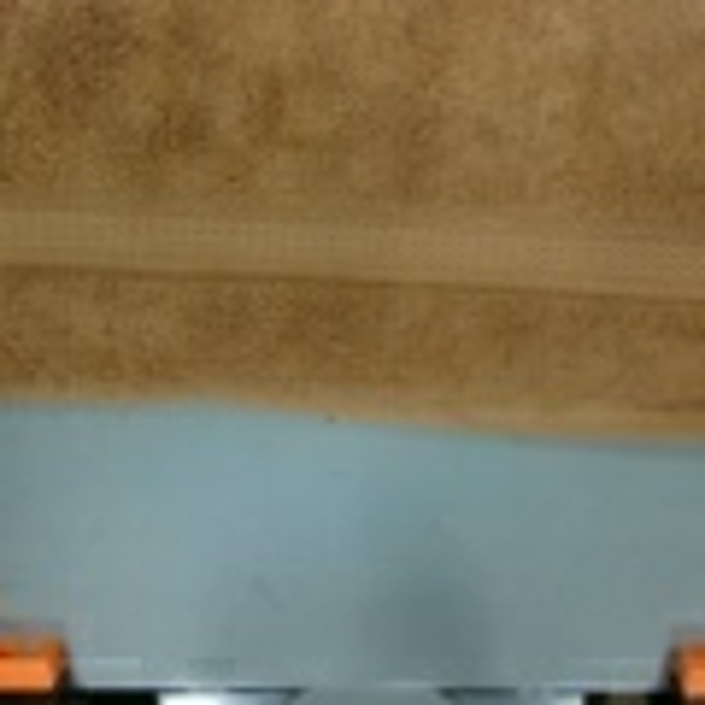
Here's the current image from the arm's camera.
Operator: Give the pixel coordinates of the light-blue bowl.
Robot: not found
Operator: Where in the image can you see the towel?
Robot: (x=355, y=190)
